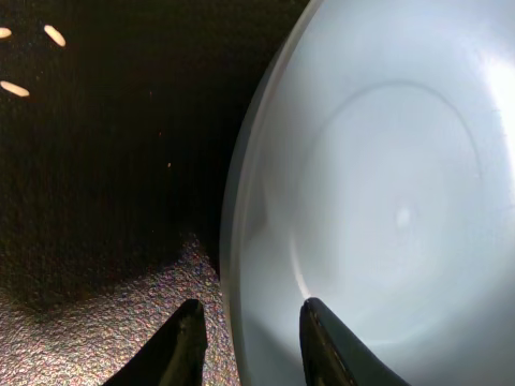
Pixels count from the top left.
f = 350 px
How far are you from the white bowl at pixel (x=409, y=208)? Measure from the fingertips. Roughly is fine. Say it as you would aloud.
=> Ten centimetres.
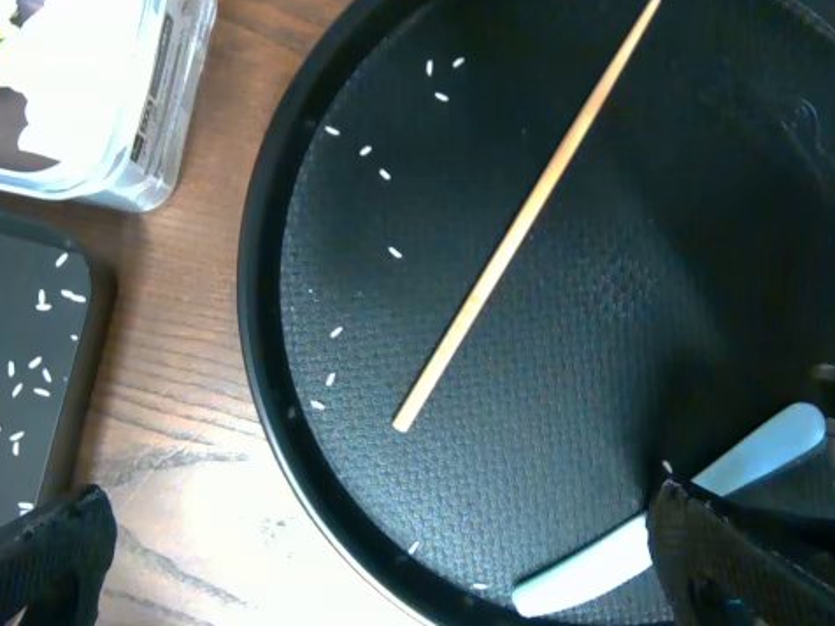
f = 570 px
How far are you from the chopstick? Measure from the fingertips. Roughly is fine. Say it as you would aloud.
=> Twenty centimetres.
